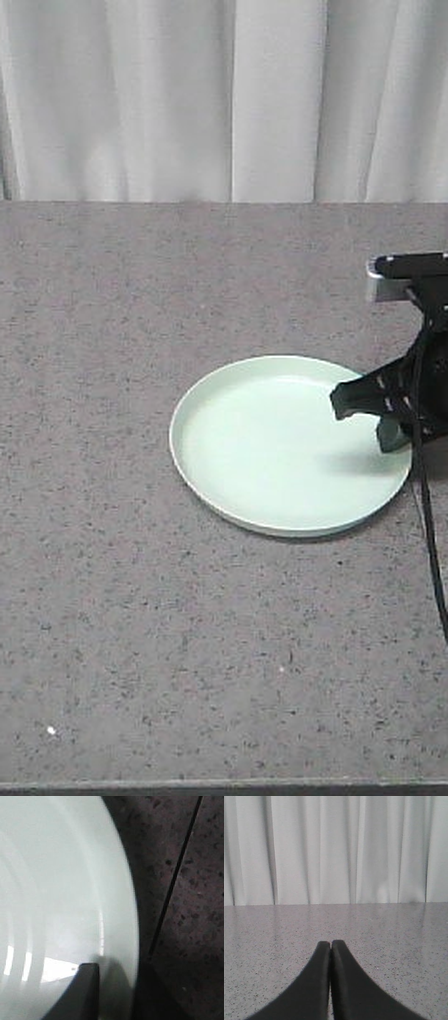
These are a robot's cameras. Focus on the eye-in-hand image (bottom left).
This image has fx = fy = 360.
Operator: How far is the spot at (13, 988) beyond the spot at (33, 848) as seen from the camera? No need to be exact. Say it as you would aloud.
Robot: thirty-one millimetres
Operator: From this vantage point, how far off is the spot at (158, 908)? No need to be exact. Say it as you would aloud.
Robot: one hundred twenty-nine millimetres
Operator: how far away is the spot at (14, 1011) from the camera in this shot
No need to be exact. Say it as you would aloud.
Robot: one hundred twenty-nine millimetres
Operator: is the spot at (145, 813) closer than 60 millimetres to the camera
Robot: no
